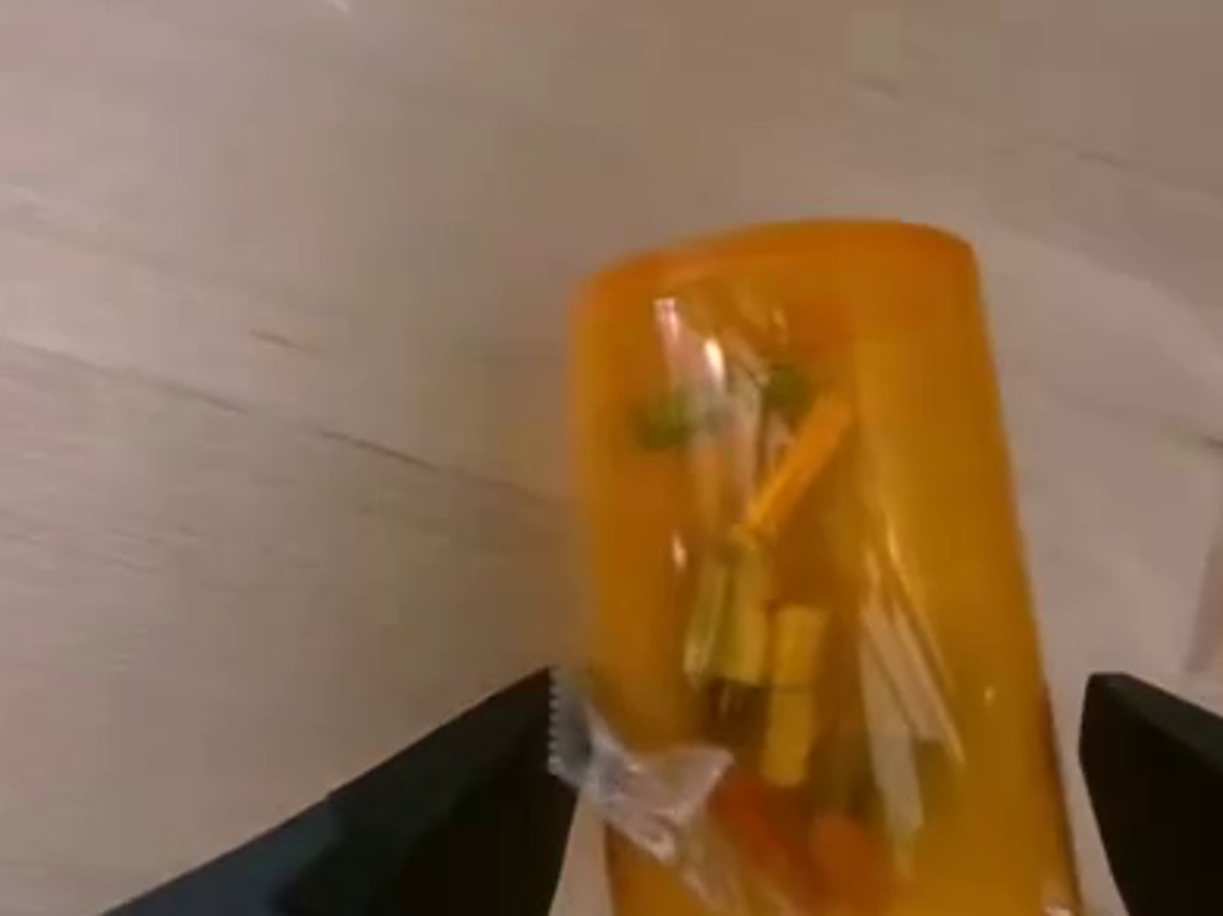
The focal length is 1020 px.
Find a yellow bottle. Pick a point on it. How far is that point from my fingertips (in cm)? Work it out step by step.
Where the fingertips would meet: at (844, 708), depth ~ 10.9 cm
Yellow bottle: at (801, 534), depth ~ 8.5 cm
Forward = object depth - fingertip depth = 8.5 - 10.9 = -2.4 cm
Right of the fingertips ~ -0.6 cm
Down from the fingertips ~ -1.9 cm
Straight-line distance = sqrt(forward**2 + right**2 + down**2) = sqrt((-2.4)**2 + (-0.6)**2 + (-1.9)**2) = 3.1 cm
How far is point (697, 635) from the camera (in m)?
0.086
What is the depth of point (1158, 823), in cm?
9.1
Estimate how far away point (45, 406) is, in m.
0.096
